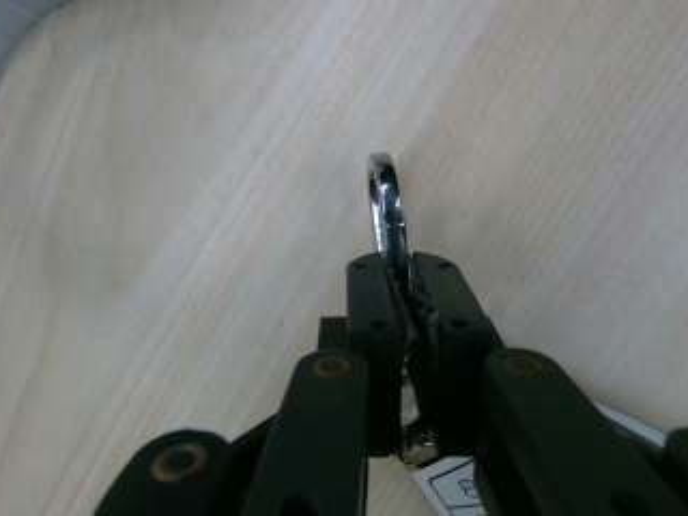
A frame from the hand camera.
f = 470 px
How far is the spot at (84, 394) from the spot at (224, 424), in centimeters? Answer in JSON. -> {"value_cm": 4.4}
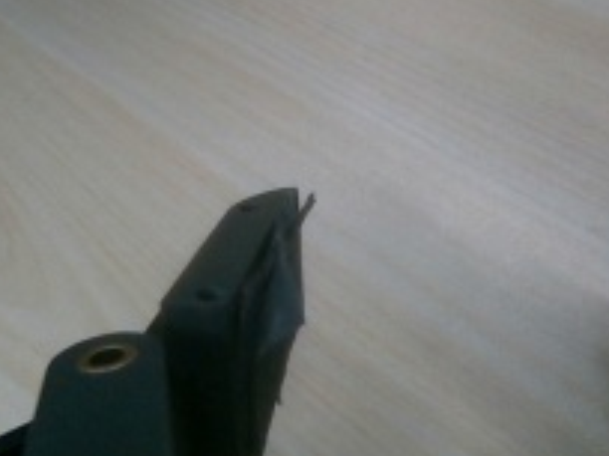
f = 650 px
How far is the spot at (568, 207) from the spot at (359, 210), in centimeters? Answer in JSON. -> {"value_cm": 4.5}
